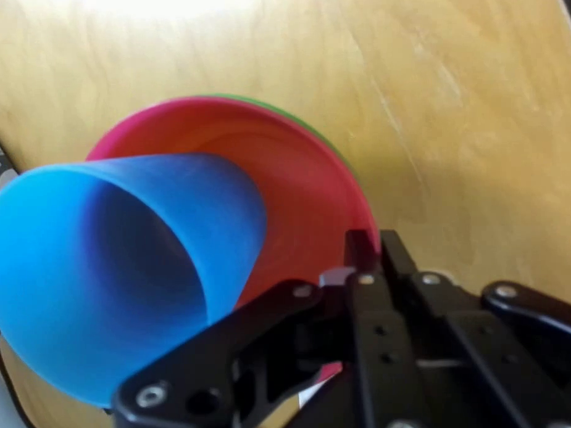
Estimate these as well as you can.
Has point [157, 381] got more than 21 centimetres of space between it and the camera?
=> No
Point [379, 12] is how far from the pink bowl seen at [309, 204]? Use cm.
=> 11.1 centimetres
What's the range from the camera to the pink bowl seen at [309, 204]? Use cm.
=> 20.1 centimetres
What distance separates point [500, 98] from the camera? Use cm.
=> 22.7 centimetres
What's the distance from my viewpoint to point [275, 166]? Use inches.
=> 7.9 inches
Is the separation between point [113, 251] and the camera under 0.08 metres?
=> No
